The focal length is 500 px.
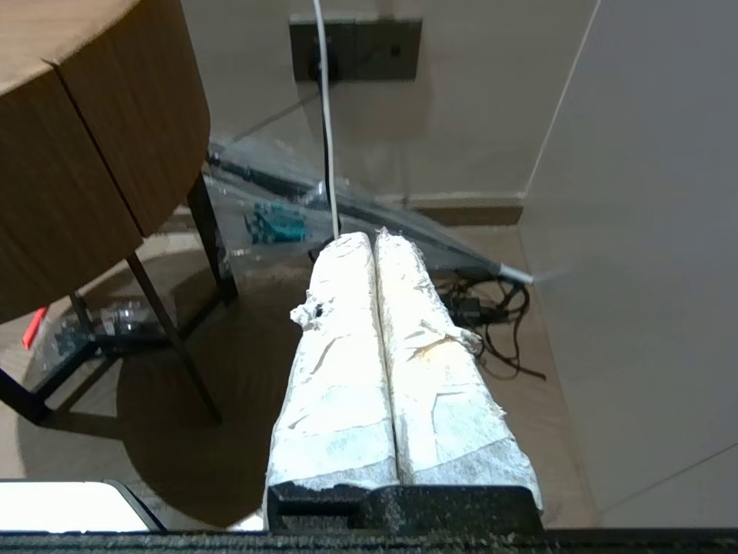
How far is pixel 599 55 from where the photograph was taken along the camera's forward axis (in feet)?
2.169

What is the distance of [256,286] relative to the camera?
2.885 feet

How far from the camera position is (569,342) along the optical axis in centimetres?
78.0

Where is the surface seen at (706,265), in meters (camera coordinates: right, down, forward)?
(0.313, -0.010, 0.483)

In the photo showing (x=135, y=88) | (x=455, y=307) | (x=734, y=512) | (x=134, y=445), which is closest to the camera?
(x=135, y=88)

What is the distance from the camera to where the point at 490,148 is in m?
0.856

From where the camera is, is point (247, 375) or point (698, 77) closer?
point (698, 77)

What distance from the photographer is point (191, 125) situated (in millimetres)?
391

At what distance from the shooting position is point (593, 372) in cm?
70.2

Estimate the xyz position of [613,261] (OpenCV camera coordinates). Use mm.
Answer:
(306, -19, 644)

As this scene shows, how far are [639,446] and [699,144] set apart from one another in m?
0.345

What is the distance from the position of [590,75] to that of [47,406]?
943 millimetres

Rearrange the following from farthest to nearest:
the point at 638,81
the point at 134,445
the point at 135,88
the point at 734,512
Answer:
the point at 134,445 > the point at 638,81 > the point at 734,512 > the point at 135,88

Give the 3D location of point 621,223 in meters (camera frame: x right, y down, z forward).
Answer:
(0.306, -0.065, 0.626)

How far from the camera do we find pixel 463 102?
775 millimetres

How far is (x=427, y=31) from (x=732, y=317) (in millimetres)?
491

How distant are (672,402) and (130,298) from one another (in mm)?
822

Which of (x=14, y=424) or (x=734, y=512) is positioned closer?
(x=734, y=512)

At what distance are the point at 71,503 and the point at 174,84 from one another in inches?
15.14

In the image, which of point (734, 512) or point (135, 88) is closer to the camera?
point (135, 88)

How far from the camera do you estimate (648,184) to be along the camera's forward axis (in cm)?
57.0

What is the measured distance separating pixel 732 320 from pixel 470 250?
48.7 centimetres

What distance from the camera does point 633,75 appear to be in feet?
1.931
